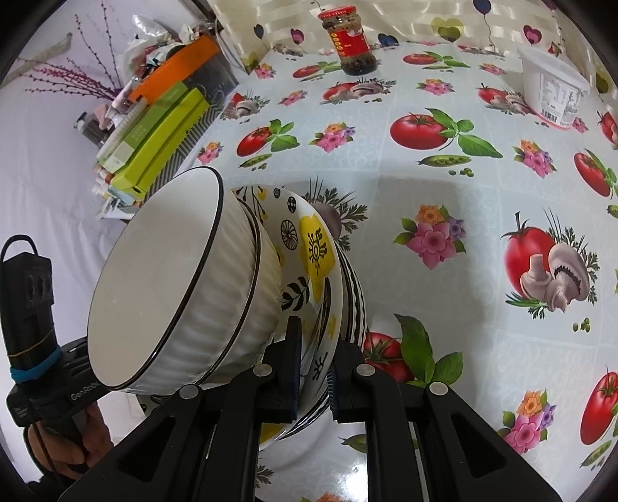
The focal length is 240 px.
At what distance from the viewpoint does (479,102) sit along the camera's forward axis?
0.198 meters

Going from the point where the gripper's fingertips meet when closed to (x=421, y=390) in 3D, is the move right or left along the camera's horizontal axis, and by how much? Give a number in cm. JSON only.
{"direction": "right", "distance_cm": 3.9}

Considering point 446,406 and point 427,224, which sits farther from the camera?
point 427,224

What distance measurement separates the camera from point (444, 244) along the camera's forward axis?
0.165 m

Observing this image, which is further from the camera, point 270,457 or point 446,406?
point 270,457

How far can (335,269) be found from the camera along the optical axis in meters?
0.102

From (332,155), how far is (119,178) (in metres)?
0.443

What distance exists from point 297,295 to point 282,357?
0.057 m

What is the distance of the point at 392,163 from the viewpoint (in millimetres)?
214

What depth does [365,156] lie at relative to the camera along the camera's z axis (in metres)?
0.232

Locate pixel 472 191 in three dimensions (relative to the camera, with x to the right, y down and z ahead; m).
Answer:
(0.147, -0.063, 0.169)

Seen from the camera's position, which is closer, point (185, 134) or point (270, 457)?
point (270, 457)

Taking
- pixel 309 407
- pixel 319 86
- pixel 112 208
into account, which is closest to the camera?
pixel 309 407

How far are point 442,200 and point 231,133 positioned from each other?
387mm

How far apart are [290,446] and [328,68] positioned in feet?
1.956

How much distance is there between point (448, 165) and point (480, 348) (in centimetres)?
16.7

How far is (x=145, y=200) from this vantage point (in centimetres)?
39.3

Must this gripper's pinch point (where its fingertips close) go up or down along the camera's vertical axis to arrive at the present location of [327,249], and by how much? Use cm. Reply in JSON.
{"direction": "up", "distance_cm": 4.3}

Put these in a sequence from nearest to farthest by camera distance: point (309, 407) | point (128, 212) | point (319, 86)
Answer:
1. point (309, 407)
2. point (319, 86)
3. point (128, 212)

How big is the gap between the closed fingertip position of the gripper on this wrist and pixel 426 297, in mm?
90

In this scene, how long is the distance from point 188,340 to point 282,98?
1.480ft

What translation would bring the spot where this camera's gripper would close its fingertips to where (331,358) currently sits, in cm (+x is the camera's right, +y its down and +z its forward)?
(0.8, 0.1, -4.2)

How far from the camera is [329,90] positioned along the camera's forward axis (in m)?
0.322

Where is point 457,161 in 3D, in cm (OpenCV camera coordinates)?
(14.6, -9.9, 18.5)

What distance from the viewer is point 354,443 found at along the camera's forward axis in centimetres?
13.5

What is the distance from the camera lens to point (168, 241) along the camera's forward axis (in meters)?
0.134

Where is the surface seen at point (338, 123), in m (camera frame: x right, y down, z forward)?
(0.039, -0.182, 0.272)
